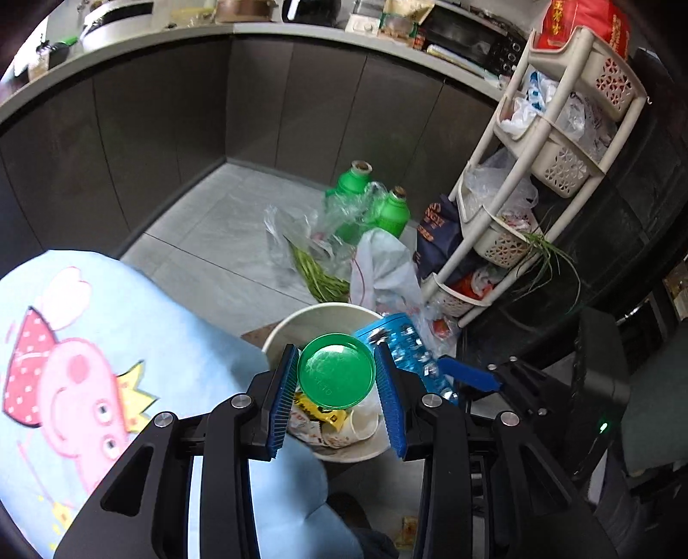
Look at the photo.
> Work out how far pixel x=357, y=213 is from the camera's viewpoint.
77.2 centimeters.
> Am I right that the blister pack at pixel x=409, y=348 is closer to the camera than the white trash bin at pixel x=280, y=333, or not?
Yes.
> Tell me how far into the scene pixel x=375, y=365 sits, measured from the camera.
11.7 centimeters.
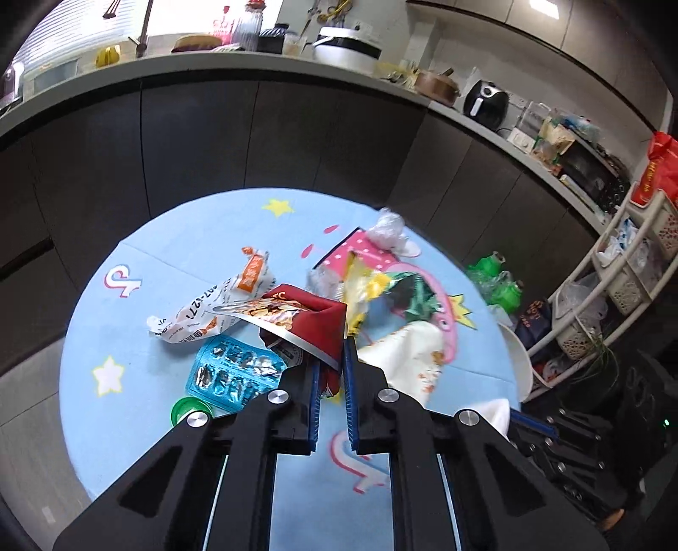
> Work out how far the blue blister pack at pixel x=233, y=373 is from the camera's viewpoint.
19.4 centimeters.
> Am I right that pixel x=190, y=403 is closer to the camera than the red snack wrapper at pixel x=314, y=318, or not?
No.
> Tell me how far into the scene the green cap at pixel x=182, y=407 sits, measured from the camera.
16.7 centimeters.
